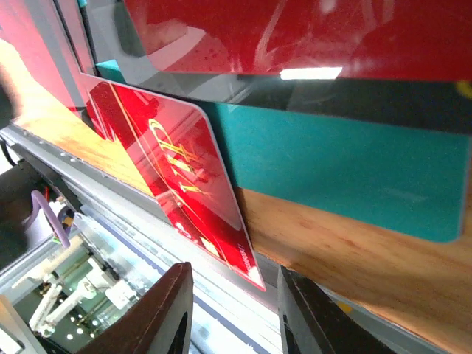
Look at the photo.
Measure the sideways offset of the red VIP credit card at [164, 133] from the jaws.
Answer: left by 1.9 cm
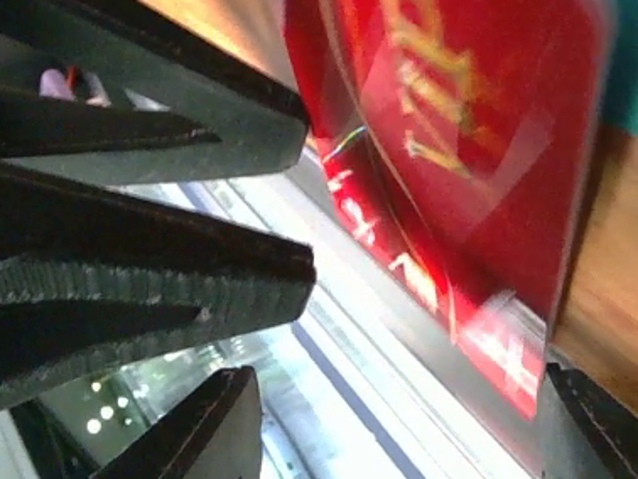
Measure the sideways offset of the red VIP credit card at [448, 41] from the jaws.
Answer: right by 0.5 cm
